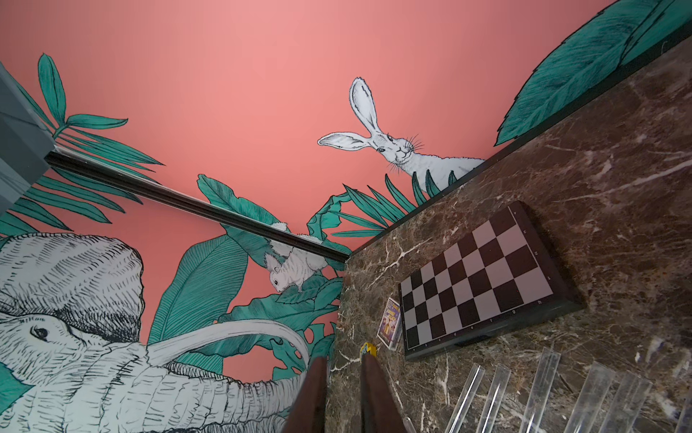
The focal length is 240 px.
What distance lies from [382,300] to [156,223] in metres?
0.721

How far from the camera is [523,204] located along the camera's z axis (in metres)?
0.341

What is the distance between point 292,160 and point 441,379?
0.511 m

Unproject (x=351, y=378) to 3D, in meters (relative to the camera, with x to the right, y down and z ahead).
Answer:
(0.003, 0.045, 0.074)

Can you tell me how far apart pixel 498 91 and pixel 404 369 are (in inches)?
19.38

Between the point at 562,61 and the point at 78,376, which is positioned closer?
the point at 562,61

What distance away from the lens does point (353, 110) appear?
45.3 centimetres

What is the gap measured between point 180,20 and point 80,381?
758 millimetres

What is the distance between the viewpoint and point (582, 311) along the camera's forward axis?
265mm

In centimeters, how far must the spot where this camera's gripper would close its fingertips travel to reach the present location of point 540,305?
29.6

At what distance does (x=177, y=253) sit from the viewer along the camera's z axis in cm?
74.8

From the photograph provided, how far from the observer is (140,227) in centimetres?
73.3

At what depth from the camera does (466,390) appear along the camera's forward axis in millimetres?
355

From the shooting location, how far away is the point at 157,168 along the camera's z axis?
71.0 centimetres

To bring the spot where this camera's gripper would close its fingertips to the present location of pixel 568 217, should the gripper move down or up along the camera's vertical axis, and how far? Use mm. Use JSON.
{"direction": "up", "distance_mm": 57}

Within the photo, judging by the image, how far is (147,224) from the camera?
0.744 metres

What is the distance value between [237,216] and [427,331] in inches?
27.48

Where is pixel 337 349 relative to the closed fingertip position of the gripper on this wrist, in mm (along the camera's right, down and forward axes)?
(-15, 326, 675)

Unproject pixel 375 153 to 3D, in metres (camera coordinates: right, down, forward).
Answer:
(0.072, -0.140, 0.526)

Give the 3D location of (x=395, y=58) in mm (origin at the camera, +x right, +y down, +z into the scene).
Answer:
(81, -233, 368)

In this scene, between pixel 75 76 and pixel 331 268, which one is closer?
pixel 75 76

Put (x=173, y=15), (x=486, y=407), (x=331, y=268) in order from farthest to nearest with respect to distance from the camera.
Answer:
1. (x=331, y=268)
2. (x=173, y=15)
3. (x=486, y=407)

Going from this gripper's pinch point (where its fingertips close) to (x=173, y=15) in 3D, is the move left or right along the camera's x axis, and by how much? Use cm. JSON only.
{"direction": "left", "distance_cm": 26.1}

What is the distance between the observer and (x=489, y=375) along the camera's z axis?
13.13 inches

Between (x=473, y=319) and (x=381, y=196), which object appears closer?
(x=473, y=319)

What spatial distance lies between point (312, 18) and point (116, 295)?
30.90 inches

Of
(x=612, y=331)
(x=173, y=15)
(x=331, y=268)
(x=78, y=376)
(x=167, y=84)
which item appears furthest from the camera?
(x=331, y=268)
